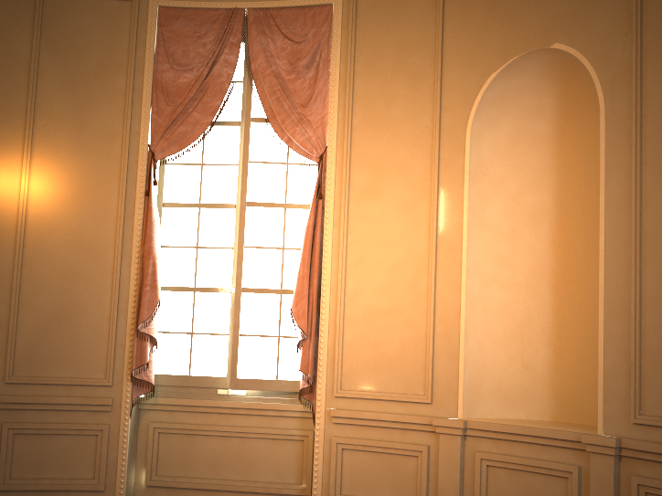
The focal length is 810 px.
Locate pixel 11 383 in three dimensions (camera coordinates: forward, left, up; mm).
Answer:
(5547, 2161, -917)

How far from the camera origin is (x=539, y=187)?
17.2 ft

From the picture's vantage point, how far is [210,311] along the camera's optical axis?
19.4 feet

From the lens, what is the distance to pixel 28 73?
5.79 meters

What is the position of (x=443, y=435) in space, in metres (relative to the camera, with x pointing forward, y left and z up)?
(4.95, -0.69, -1.15)

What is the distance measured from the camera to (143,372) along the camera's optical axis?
5.67 metres

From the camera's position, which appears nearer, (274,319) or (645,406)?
(645,406)

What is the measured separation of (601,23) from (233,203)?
2.82 meters

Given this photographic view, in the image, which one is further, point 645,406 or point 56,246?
point 56,246

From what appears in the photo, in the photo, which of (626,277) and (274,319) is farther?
(274,319)

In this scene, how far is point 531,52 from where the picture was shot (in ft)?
16.2

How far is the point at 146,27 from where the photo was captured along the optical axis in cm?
597

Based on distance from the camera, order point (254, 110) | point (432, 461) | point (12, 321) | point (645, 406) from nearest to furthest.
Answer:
1. point (645, 406)
2. point (432, 461)
3. point (12, 321)
4. point (254, 110)

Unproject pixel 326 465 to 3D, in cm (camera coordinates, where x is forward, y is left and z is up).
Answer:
(536, 3, -145)

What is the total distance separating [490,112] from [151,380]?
2950 millimetres

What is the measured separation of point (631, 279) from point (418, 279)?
4.71ft

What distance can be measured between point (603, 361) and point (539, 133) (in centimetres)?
166

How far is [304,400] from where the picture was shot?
224 inches

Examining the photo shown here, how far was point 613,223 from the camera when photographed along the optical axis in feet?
14.3

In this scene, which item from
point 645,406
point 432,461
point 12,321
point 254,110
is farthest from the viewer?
point 254,110

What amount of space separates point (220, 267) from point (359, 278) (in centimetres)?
112

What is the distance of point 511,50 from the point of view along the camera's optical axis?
503 cm

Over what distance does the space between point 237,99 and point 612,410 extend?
3.48 metres
